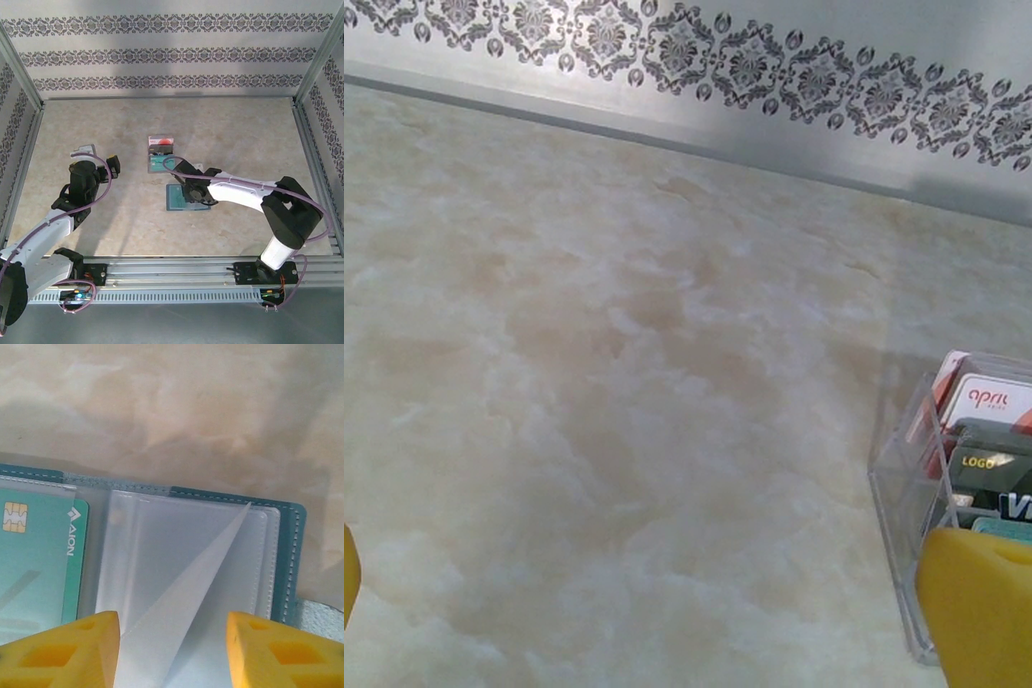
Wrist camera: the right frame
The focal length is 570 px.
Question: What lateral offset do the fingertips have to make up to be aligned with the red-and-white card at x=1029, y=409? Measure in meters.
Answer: right by 0.184 m

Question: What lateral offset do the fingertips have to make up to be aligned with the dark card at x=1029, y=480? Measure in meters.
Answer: right by 0.179 m

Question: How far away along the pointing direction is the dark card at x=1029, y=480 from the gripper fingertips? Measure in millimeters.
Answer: 134 mm

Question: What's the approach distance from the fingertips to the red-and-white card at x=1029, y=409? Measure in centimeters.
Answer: 15.4 cm

